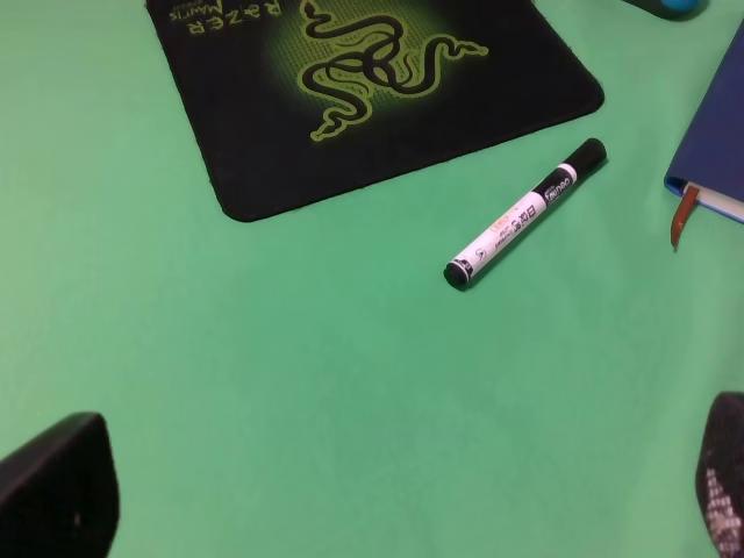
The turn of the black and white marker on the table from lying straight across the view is 46 deg.
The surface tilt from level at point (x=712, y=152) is 2 deg.
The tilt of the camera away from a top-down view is 32 deg.
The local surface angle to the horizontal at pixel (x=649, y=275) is 0 deg.
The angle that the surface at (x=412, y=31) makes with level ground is 1 deg.
